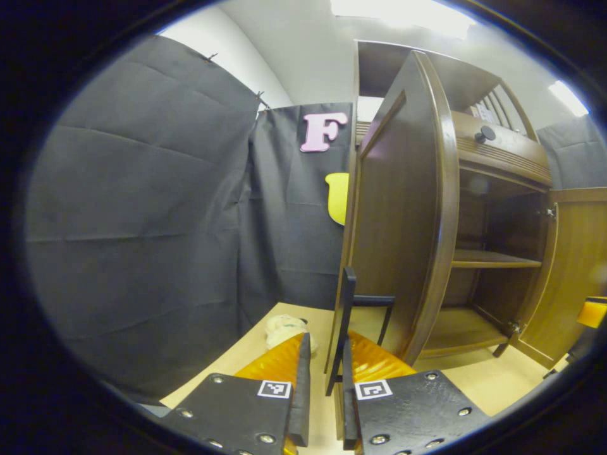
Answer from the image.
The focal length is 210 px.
1. For this image, determine the depth of the spot at pixel (446,183). Give it in cm. A rough figure will do. Just the number.
7
2. Give the depth of the spot at pixel (408,134) relative to the camera. Give it in cm. A rough figure will do. Just the number.
10
3. What's the z-distance of the spot at pixel (415,245) from the camera, in cm? A rough figure will do. Just the number.
9
4. how far away is the spot at pixel (377,376) from the camera in this shot
Give it in cm. A rough figure will do. Just the number.
6
5. How far off is the spot at pixel (429,304) from whoever took this picture, in cm? A rough figure will do. Just the number.
7
6. What's the camera's distance to the spot at pixel (434,293), in cm? A rough figure will do. Just the number.
7
7. I'd like to know the distance between the spot at pixel (434,293) and the spot at pixel (377,376). Give it in cm. A rough figure will do. Just the number.
5
8. What is the distance between the spot at pixel (408,134) and the spot at pixel (446,183), measured point to point, in cm? A rough figure will do. Just the number.
5
